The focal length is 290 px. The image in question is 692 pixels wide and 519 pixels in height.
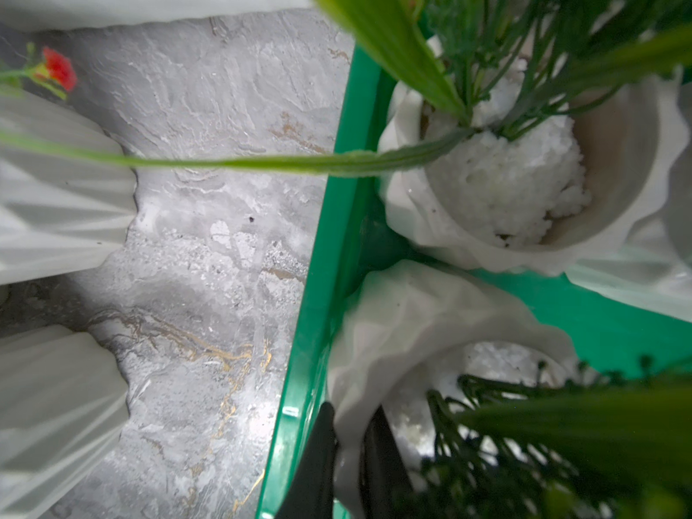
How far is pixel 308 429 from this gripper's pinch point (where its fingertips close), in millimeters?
35

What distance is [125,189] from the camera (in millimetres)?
171

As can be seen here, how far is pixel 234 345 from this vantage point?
18.2cm

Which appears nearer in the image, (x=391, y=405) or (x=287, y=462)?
(x=391, y=405)

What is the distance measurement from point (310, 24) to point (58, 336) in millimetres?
224

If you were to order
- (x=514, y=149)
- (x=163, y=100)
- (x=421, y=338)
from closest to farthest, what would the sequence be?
1. (x=421, y=338)
2. (x=514, y=149)
3. (x=163, y=100)

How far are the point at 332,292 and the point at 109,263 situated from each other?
6.13 inches

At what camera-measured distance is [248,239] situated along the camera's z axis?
0.177 metres

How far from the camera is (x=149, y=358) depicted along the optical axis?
18.6cm

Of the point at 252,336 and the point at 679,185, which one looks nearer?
the point at 679,185

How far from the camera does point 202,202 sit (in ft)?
0.582

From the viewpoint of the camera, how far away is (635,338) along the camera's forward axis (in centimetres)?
16.6

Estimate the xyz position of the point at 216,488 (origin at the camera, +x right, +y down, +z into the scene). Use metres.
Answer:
(-0.082, 0.136, 0.189)

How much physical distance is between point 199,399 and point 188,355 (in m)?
0.027

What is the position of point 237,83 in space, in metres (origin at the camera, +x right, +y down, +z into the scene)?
(-0.064, -0.097, 0.171)

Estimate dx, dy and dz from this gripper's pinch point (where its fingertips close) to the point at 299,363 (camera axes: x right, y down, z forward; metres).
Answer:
(-0.022, -0.010, 0.024)

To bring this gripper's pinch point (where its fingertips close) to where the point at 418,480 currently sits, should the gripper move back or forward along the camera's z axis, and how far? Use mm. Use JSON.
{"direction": "back", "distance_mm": 24}

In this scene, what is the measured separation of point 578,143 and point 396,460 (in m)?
0.122

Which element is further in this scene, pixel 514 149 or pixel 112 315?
pixel 112 315

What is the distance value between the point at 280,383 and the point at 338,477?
4.46 inches

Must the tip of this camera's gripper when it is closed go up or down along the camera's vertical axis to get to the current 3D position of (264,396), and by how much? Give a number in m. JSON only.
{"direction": "down", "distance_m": 0.030}

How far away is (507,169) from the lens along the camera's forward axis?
106mm

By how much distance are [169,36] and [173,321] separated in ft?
0.519

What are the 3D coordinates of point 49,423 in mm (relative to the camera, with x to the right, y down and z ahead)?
(-145, 75, 147)

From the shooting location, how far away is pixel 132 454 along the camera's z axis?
19.1cm

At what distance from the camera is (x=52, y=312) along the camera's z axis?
0.187m

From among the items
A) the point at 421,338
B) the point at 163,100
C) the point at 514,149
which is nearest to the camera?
the point at 421,338
